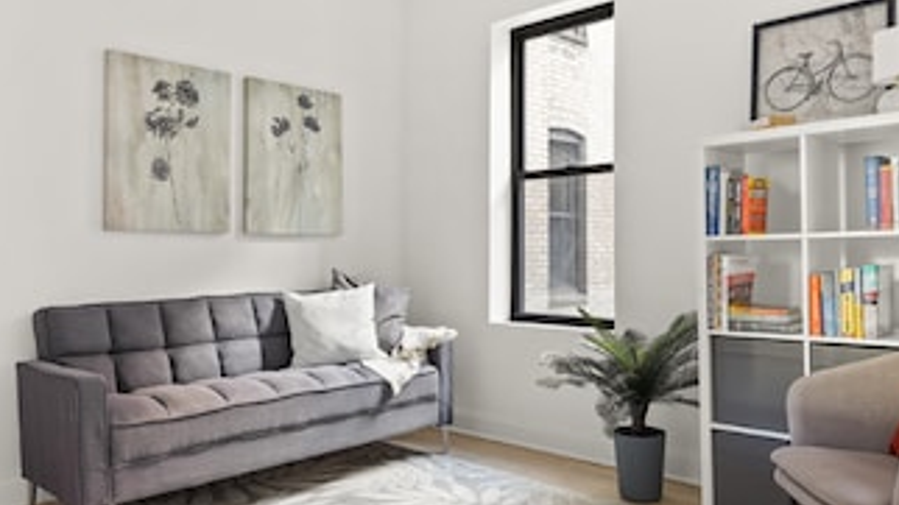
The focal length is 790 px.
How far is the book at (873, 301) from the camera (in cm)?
272.3
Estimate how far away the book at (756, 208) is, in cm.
303.5
